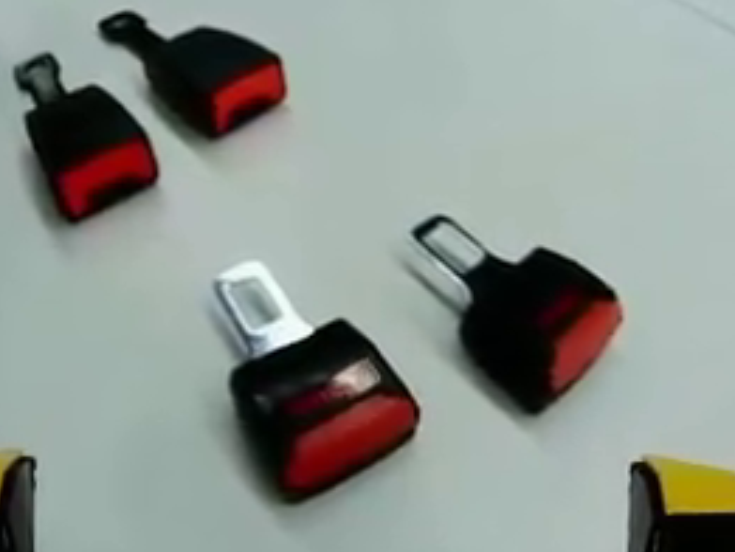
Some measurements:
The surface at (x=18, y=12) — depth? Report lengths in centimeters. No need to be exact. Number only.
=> 37
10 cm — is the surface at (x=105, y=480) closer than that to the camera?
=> Nope.
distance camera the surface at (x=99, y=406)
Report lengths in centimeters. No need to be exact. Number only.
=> 20
